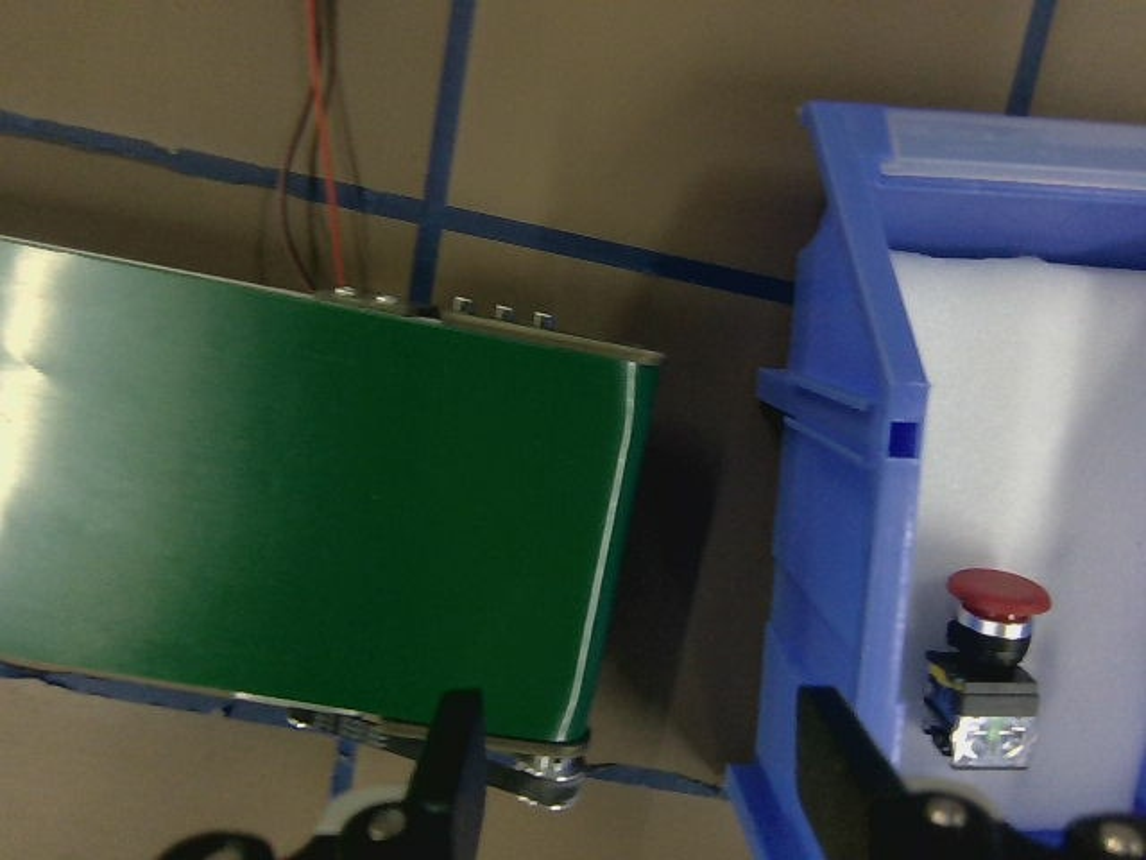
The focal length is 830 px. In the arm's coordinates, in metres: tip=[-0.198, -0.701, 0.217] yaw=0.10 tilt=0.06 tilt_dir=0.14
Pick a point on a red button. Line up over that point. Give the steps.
Red button: pixel (987, 674)
Spot straight below the gripper: (587, 543)
Offset right in the picture ≈ 0.165 m
Offset up in the picture ≈ -0.065 m
Picture right, in the arm's axes = (cos(yaw), sin(yaw)) = (cos(0.10), sin(0.10)) = (0.995, 0.100)
Picture up, in the arm's axes = (-sin(yaw), cos(yaw)) = (-0.100, 0.995)
Move = offset right × picture right + offset up × picture up = 0.165 × (0.995, 0.100) + (-0.065) × (-0.100, 0.995) = (0.171, -0.048) m
New position = tip + move = (-0.198, -0.701) + (0.171, -0.048) = (-0.027, -0.749) m
Distance to move = √(0.171² + (-0.048)²) = 0.178 m
Already lined up (within 0.02 m)? 0.178 ≥ 0.02, so no
